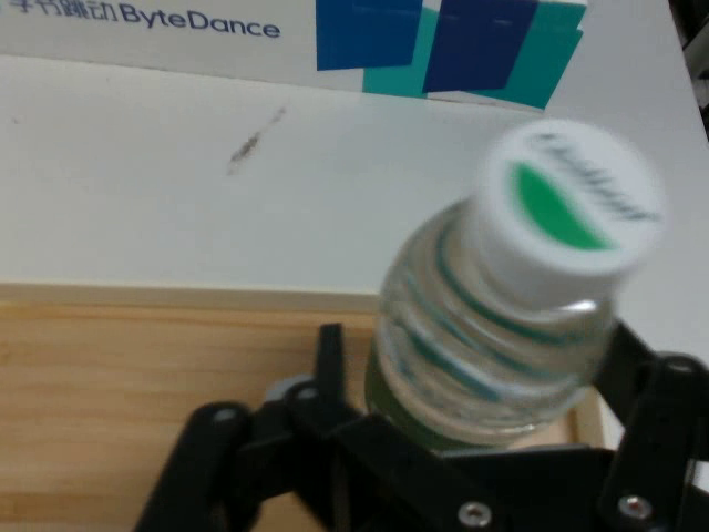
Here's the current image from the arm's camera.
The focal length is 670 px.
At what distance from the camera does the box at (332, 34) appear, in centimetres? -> Estimated at 31.7cm.
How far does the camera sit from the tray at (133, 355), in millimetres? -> It's roughly 284mm from the lens.
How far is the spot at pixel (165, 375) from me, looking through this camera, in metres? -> Approximately 0.282m.
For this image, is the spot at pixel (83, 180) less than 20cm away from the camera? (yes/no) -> No
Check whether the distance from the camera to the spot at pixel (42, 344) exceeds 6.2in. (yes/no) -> Yes
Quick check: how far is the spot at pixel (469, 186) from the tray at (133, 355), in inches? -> That's roughly 7.0in.
